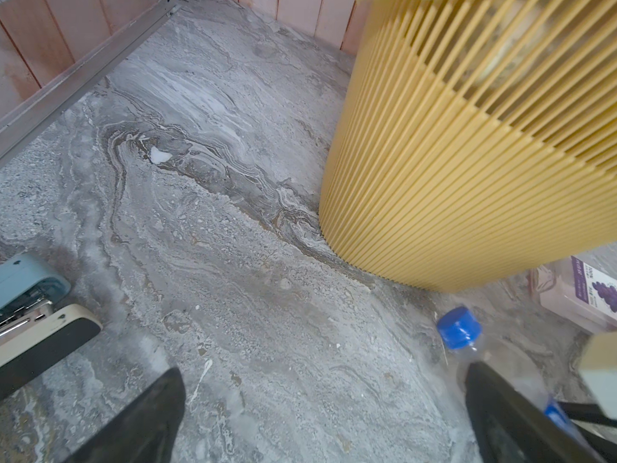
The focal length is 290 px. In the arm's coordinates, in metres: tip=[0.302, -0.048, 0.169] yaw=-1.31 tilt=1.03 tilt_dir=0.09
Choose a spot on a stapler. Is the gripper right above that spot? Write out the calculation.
Stapler: at (0, 332)
Where the gripper would land: (269, 396)
Gap right in the picture ≈ -0.175 m
Gap up in the picture ≈ 0.033 m
Picture right, in the arm's axes = (cos(yaw), sin(yaw)) = (cos(-1.31), sin(-1.31)) = (0.258, -0.966)
Picture up, in the arm's axes = (-sin(yaw), cos(yaw)) = (0.966, 0.258)
Move = gap right · picture right + gap up · picture up = -0.175 · (0.258, -0.966) + 0.033 · (0.966, 0.258) = (-0.013, 0.178) m
Target = tip + move = (0.302, -0.048) + (-0.013, 0.178) = (0.289, 0.130) m
Length of the move = √((-0.013)² + 0.178²) = 0.178 m
Lined up (within 0.02 m)? 0.178 ≥ 0.02, so no
